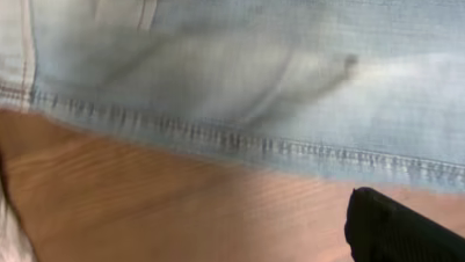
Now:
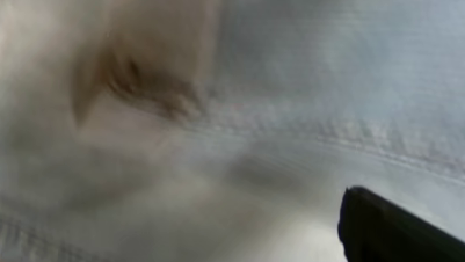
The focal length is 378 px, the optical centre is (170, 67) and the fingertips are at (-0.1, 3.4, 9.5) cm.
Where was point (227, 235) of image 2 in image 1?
[212, 71]
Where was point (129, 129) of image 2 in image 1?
[123, 11]
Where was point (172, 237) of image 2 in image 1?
[178, 83]
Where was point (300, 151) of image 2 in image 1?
out of view
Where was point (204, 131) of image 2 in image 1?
out of view
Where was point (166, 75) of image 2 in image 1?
out of view
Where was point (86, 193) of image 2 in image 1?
[118, 66]
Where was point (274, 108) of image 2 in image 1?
out of view
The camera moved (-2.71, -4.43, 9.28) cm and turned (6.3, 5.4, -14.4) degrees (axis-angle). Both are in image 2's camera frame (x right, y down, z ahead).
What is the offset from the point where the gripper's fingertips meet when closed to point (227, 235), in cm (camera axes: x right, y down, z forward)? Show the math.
In image 1: (212, 71)
Lens distortion: small
With the camera's turn undone = (212, 71) rotated by (-6.3, -5.4, 14.4) degrees = (169, 118)
Parallax in y = 118 − 235 = -117 px
Pixels from centre = 118 − 67 = 51 px
Depth = (focal length × move down − pixels from centre × move ahead) ÷ parallax = (378 × (-4.43) − 51 × 9.28) ÷ (-117) = (-1674.54 − 473.28) ÷ (-117) = -2147.82 ÷ (-117) = 18.4 cm
Right of the camera = (x − centre x) × depth ÷ focal length = (227 − 170) × 18.4 ÷ 378 = 2.8 cm
Down from the camera = (y − centre y) × depth ÷ focal length = (235 − 67) × 18.4 ÷ 378 = 8.2 cm
From the fingertips = (right, down, depth) − fingertips = (2.8, 8.2, 18.4) − (-0.1, 3.4, 9.5) = (2.9, 4.8, 8.9) cm
Is that point where the fingertips would close? no
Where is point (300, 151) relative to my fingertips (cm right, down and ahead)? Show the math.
In image 1: out of view, so can't triangulate
Estimated depth ≈ 16.7 cm
Right of the camera = (x − centre x) × depth ÷ focal length = (300 − 170) × 16.7 ÷ 378 = 5.7 cm
Down from the camera = (y − centre y) × depth ÷ focal length = (151 − 67) × 16.7 ÷ 378 = 3.7 cm
From the fingertips = (right, down, depth) − fingertips = (5.7, 3.7, 16.7) − (-0.1, 3.4, 9.5) = (5.8, 0.3, 7.2) cm
Is that point where the fingertips would close? no
